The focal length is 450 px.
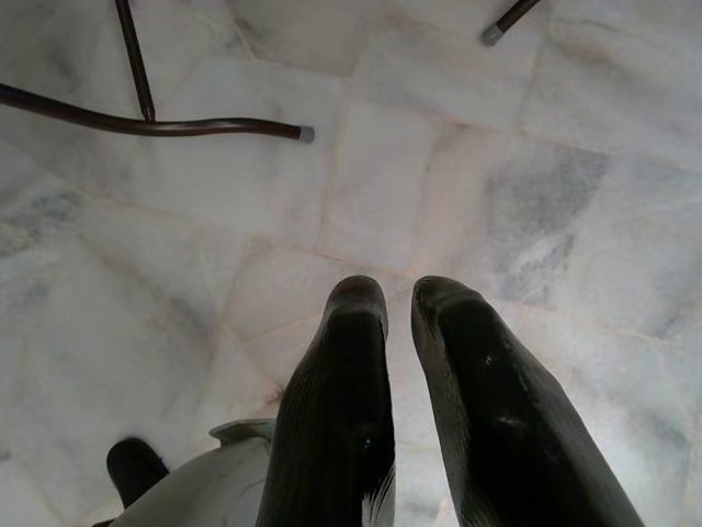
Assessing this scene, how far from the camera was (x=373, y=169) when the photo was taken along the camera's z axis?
2.320ft

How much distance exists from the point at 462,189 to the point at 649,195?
0.28 metres

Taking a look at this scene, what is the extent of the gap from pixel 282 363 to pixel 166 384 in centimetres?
18.6

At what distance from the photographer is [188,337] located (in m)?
0.69

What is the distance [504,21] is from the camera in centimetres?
69.4

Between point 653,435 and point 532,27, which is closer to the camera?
point 653,435

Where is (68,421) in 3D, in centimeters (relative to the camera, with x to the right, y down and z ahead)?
(-44.9, 24.9, 68.9)

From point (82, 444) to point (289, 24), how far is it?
777mm

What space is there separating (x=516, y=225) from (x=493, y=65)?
0.892 feet

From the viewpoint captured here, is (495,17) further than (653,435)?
Yes

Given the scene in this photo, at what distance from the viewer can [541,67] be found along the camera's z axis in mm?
711

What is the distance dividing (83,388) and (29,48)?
69.0 centimetres

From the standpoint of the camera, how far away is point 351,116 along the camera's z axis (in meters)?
0.73

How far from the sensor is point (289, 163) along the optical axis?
0.73 metres

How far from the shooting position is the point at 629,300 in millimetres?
638

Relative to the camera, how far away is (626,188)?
2.177 feet

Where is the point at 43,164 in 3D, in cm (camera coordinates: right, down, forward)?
(-57.8, -18.2, 81.3)

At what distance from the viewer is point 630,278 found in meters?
0.64

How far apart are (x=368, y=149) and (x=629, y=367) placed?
0.50 m

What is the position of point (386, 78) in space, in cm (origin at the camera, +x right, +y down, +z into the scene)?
(5.3, -30.6, 73.6)

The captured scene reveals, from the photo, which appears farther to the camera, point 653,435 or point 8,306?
point 8,306
